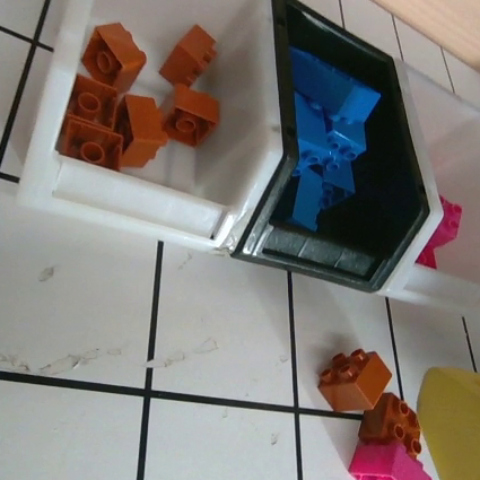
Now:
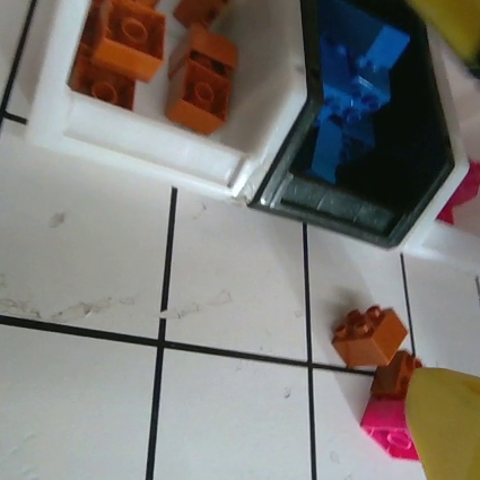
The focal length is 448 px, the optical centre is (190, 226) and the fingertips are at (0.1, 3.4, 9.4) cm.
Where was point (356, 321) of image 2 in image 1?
[341, 365]
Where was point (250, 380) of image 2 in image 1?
[236, 427]
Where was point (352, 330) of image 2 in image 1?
[337, 374]
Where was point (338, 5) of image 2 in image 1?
[313, 64]
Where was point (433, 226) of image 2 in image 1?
[413, 269]
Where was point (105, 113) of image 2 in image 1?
[92, 174]
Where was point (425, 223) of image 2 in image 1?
[405, 266]
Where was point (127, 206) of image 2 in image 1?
[114, 259]
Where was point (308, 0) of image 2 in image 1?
[283, 63]
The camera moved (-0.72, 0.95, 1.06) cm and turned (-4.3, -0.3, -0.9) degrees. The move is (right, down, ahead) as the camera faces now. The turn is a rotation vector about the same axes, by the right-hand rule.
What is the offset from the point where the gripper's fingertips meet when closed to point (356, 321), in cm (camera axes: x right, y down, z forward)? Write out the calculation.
Same point in image 1: (341, 365)
Lens distortion: small
Without the rotation = (341, 365) rotated by (4.3, 0.3, 0.9) degrees = (339, 331)
Shift in x = 339 − 356 = -17 px
Pixels from centre = 339 − 190 = 149 px
Depth = (focal length × move right − pixels from centre × move ahead) / shift = (448 × (-0.72) − 149 × 1.06) / (-17) = (-322.56 − 157.94) / (-17) = -480.5 / (-17) = 28.3 cm
Right of the camera = (x − centre x) × depth / focal length = (356 − 190) × 28.3 / 448 = 10.5 cm
Down from the camera = (y − centre y) × depth / focal length = (321 − 226) × 28.3 / 448 = 6.0 cm
Offset = (right, down, depth) − fingertips = (10.5, 6.0, 28.3) − (0.1, 3.4, 9.4) = (10.4, 2.6, 18.9) cm
Would closing now pinch that exact spot? no
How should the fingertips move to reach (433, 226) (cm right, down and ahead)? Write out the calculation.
Same point in image 1: (413, 269)
Lens distortion: small
Without the rotation = (413, 269) rotated by (4.3, 0.3, 0.9) degrees = (414, 239)
Shift in x = 414 − 433 = -19 px
Pixels from centre = 414 − 190 = 224 px
Depth = (focal length × move right − pixels from centre × move ahead) / shift = (448 × (-0.72) − 224 × 1.06) / (-19) = (-322.56 − 237.44) / (-19) = -560 / (-19) = 29.5 cm
Right of the camera = (x − centre x) × depth / focal length = (433 − 190) × 29.5 / 448 = 16.0 cm
Down from the camera = (y − centre y) × depth / focal length = (226 − 226) × 29.5 / 448 = 0.0 cm
Offset = (right, down, depth) − fingertips = (16.0, 0.0, 29.5) − (0.1, 3.4, 9.4) = (15.9, -3.4, 20.1) cm
Would closing now pinch that exact spot? no
